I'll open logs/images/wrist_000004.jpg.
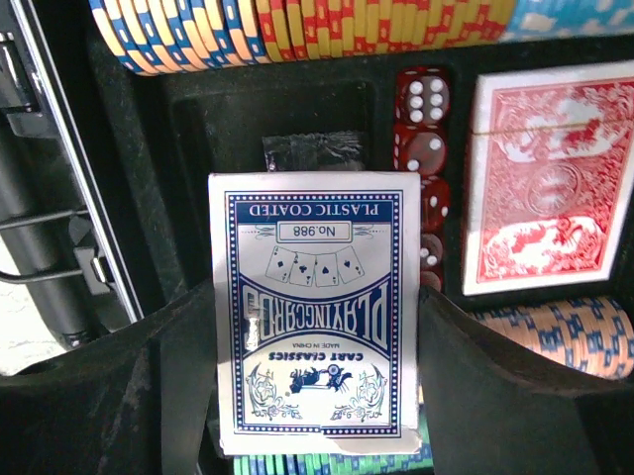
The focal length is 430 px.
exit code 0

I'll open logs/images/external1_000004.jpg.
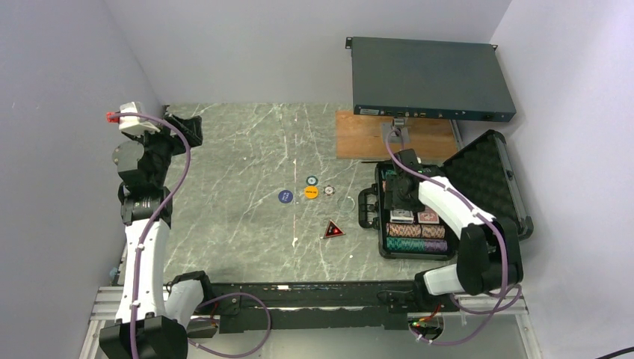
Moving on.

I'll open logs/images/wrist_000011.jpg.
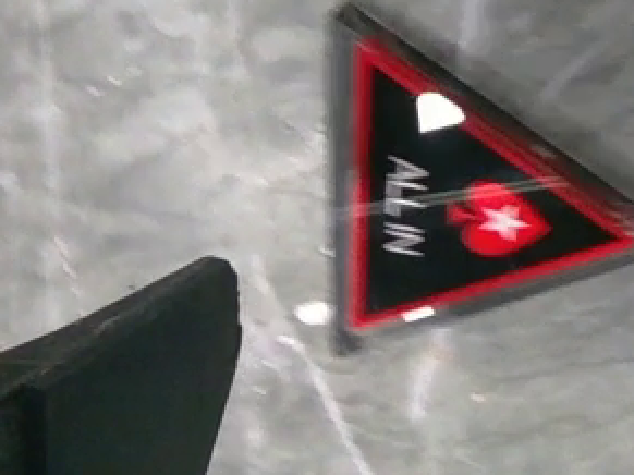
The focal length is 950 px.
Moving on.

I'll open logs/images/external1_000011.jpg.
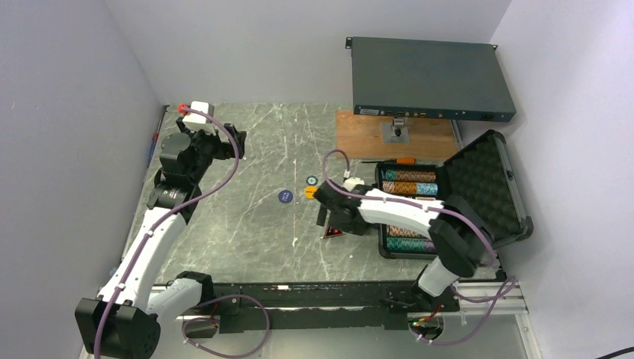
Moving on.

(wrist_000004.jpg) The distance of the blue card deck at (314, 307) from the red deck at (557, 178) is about 105 millimeters.
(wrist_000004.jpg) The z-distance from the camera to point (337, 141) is 165 millimeters.
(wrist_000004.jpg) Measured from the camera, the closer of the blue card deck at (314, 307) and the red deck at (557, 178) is the blue card deck.
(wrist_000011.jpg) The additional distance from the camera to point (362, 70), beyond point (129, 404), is 42 millimeters.
